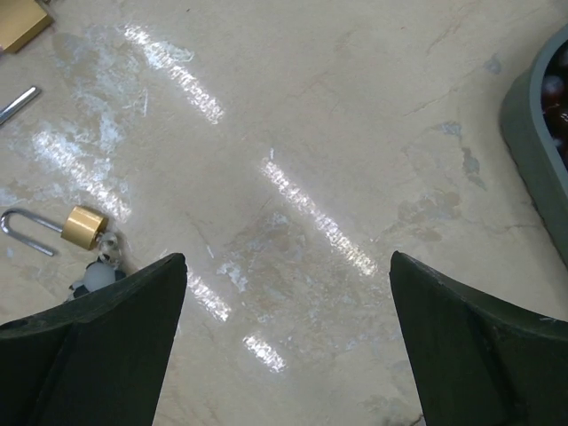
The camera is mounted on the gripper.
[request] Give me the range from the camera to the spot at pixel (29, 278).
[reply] 29.1 cm.
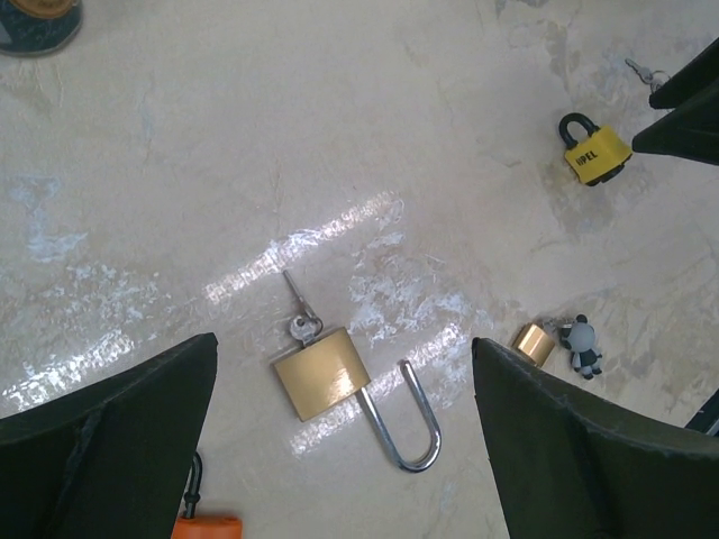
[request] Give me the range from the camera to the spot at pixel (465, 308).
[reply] 36.2 cm.
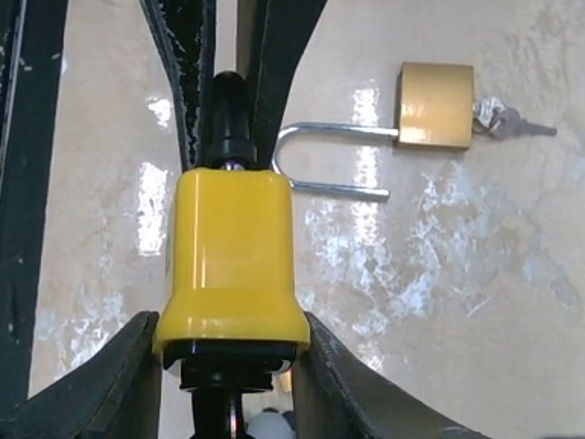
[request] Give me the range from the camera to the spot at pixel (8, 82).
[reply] 41.2 cm.
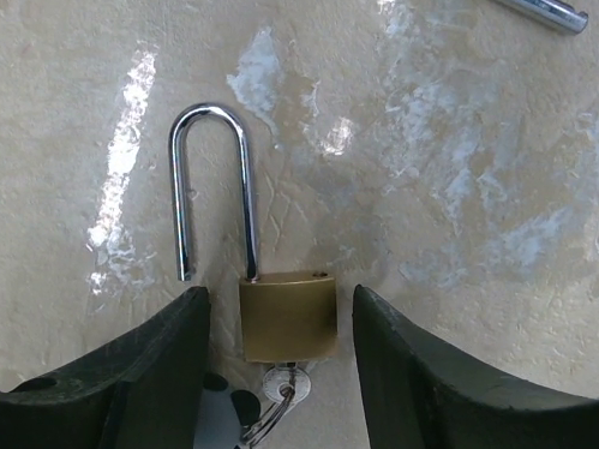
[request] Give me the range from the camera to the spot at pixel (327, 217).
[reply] 14.9 cm.
